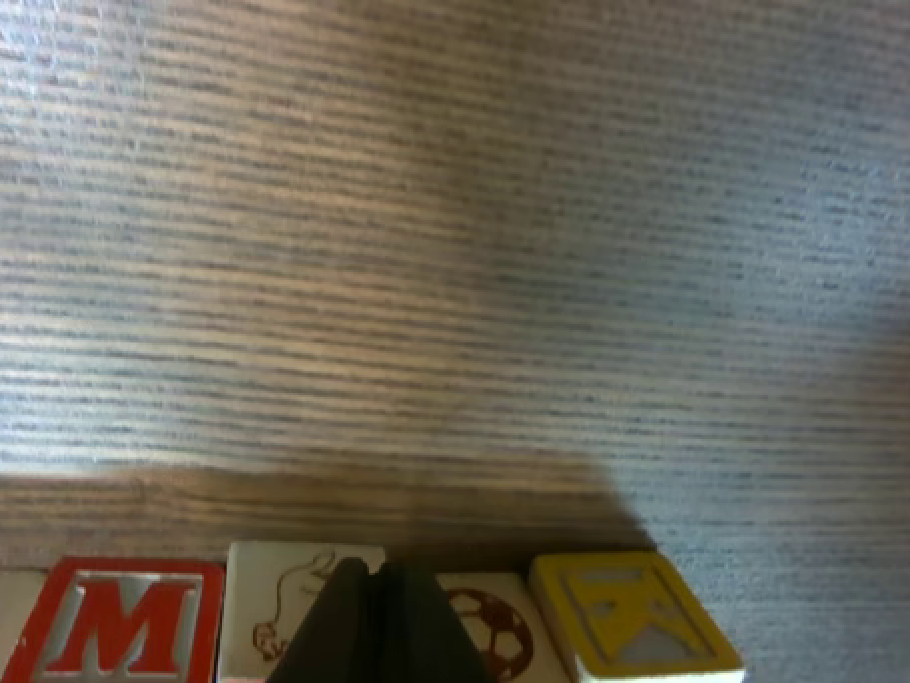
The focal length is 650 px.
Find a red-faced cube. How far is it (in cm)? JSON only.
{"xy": [116, 648], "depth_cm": 10.1}
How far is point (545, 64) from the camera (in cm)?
9.1
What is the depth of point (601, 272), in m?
0.106
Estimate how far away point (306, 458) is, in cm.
11.5
